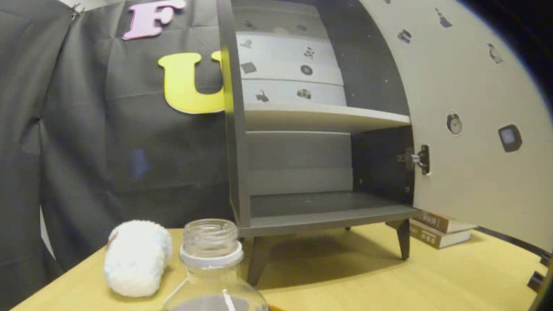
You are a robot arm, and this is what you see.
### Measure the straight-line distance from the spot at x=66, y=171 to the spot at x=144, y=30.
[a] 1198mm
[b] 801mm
[b] 801mm

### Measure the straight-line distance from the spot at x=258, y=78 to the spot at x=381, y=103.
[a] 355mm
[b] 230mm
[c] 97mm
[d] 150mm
[a] 355mm

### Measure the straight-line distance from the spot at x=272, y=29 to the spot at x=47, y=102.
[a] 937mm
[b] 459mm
[a] 937mm

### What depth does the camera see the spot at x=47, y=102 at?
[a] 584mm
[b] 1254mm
[a] 584mm

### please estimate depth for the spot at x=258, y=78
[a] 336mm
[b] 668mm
[b] 668mm

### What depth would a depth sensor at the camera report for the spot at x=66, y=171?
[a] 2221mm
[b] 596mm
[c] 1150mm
[b] 596mm

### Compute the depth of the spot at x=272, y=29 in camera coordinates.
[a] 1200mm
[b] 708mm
[b] 708mm

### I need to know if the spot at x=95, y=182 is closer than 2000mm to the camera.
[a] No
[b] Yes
[b] Yes

